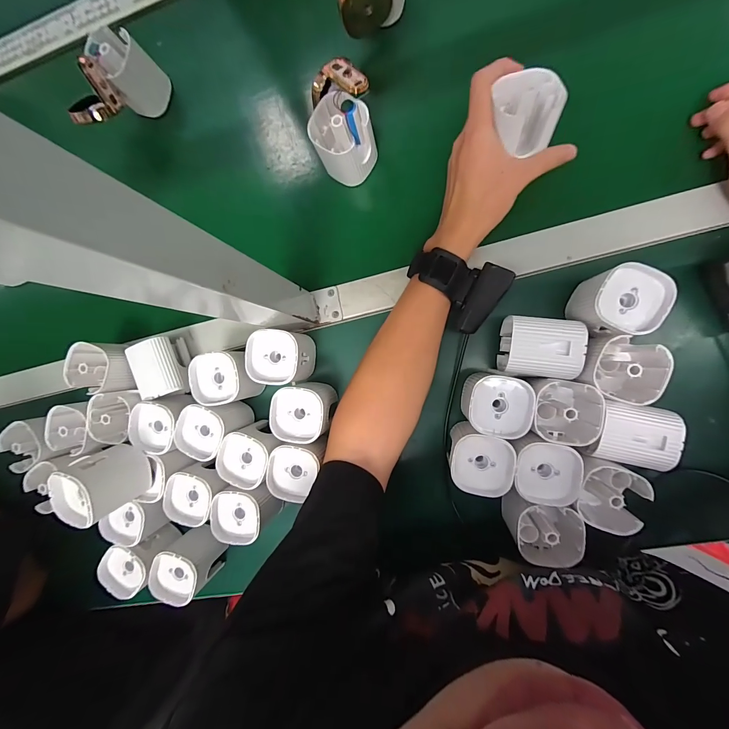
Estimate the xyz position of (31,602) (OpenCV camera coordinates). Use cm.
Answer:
(-43.3, 30.9, 43.4)

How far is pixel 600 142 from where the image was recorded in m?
0.372

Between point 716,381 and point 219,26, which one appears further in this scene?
point 219,26

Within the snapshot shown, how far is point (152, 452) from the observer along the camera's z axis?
361mm

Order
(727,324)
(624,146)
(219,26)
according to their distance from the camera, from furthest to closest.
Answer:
(219,26)
(624,146)
(727,324)

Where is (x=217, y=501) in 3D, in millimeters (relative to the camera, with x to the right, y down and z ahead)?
(-155, 144, 352)

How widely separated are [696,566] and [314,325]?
45.3cm

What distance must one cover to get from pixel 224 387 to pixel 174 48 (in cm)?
43.5

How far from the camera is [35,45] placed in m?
0.449

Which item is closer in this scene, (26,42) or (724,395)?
(724,395)

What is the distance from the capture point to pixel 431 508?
0.354 m

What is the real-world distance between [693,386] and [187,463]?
53.0 centimetres

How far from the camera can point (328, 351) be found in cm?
38.4

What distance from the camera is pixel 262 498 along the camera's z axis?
1.135ft

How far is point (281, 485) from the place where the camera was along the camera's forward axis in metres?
0.339

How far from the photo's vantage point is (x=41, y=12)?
451 millimetres

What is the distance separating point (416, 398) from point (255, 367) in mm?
166

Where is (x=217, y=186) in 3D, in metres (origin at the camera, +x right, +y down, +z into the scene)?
(-0.204, -0.249, 0.465)

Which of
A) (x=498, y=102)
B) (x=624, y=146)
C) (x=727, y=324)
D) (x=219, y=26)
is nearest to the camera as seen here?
(x=498, y=102)

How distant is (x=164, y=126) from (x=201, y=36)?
123mm

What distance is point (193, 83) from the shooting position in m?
0.434

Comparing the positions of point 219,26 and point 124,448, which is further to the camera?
point 219,26

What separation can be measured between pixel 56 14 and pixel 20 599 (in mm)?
762
